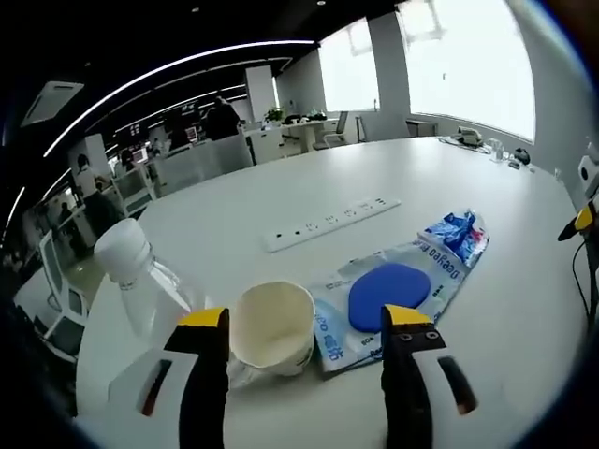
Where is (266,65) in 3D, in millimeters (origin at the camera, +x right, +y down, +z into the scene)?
(-1147, -4641, 4377)

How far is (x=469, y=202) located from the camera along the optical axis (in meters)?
0.357

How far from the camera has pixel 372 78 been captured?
2493 mm

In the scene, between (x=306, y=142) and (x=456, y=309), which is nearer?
(x=456, y=309)

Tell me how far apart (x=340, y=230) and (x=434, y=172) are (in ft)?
1.463

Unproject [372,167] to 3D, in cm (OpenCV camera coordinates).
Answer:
(21.8, -17.9, 60.4)

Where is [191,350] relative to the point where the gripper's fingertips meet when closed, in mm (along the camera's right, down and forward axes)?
(-45, 3, -65)

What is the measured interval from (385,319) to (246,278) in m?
0.219

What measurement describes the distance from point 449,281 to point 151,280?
28.3 centimetres

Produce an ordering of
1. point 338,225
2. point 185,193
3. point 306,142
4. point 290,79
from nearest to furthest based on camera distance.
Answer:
point 338,225 < point 185,193 < point 306,142 < point 290,79

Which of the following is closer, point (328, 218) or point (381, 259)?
point (381, 259)

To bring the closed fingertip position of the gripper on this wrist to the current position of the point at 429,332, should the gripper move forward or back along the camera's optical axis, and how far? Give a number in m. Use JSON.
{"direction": "back", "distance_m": 0.055}

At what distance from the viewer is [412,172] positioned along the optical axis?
53.8 cm

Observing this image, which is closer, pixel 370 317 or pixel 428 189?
pixel 370 317

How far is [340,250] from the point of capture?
0.296m

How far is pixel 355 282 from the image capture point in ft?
0.729

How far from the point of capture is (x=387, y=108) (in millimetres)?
2473

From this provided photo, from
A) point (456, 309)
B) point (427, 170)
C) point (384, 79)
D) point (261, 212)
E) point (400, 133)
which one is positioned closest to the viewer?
point (456, 309)

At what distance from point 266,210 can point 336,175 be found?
0.250 meters

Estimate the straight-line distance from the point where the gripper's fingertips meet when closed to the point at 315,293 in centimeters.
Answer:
9.8

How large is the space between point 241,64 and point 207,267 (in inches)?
224.97

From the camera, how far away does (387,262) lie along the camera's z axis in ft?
0.782

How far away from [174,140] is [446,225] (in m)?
2.599

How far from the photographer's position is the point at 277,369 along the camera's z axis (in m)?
0.107

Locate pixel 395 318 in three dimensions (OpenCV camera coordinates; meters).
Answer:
(0.047, 0.050, 0.087)

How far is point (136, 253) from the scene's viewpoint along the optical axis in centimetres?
6.7

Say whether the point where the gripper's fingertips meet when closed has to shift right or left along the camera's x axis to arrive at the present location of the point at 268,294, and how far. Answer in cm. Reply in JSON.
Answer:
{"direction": "left", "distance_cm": 2.8}
